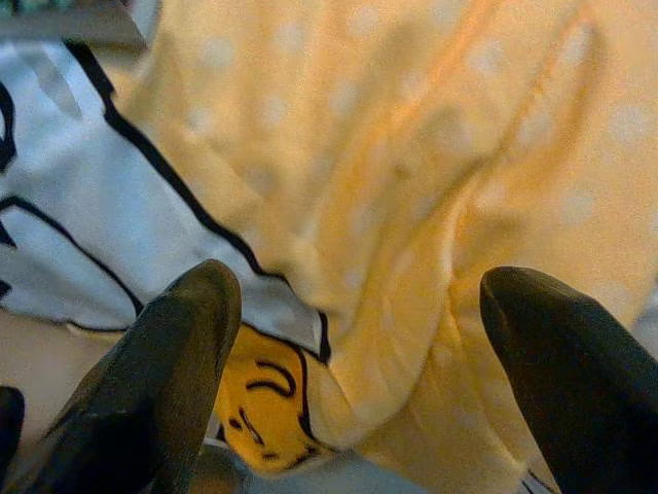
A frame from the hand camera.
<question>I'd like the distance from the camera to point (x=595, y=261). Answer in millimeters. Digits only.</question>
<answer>115</answer>
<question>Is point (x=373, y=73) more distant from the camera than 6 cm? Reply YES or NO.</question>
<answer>YES</answer>
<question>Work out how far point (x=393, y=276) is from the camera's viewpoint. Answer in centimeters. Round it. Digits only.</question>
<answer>15</answer>
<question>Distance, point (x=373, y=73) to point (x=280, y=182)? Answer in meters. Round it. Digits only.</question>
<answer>0.05</answer>
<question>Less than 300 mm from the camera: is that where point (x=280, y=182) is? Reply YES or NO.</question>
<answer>YES</answer>
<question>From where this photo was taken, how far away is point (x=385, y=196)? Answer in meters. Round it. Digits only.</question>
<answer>0.14</answer>
